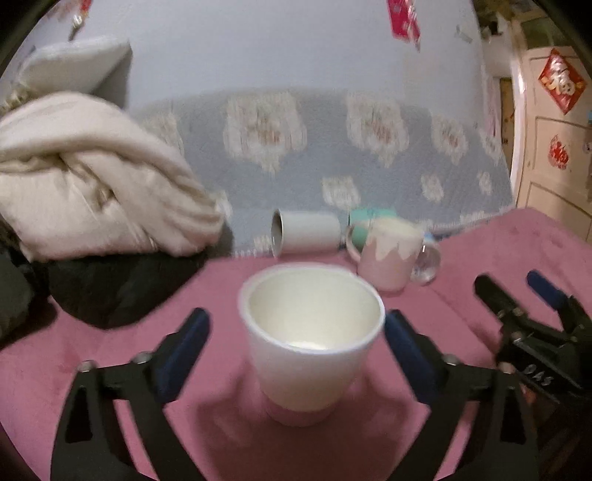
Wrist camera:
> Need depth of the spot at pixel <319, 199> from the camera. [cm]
50.3 centimetres
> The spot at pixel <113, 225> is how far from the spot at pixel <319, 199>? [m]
0.410 metres
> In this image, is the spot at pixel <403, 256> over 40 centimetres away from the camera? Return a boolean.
False
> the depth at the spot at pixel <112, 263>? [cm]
20.7 centimetres
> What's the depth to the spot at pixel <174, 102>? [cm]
41.4 centimetres
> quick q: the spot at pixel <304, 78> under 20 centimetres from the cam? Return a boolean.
False
